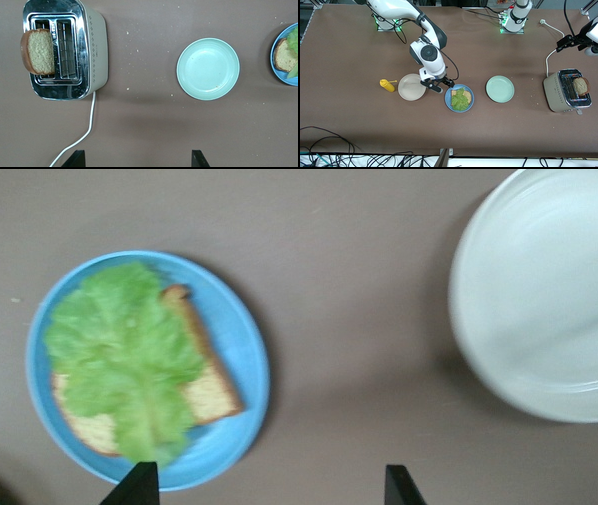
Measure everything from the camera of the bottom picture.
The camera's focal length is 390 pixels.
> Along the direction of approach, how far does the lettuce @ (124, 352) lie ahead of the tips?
13.4 cm
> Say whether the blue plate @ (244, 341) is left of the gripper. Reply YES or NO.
YES
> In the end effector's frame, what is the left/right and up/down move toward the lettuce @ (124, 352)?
12.2 cm to the left; 2.9 cm up
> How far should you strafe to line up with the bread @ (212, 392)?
5.8 cm to the left
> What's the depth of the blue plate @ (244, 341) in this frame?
30.8 cm
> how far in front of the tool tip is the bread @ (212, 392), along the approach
14.4 cm
